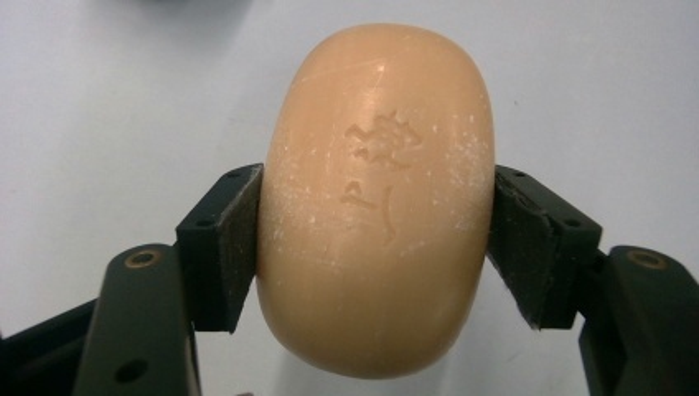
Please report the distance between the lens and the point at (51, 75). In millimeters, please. 184 millimeters.
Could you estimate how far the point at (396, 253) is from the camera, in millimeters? 75 millimeters.
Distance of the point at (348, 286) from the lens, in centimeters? 7.6 centimeters.
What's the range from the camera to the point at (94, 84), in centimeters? 18.2 centimeters.
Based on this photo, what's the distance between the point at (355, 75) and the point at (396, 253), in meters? 0.042 meters.
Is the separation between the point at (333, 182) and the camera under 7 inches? Yes.
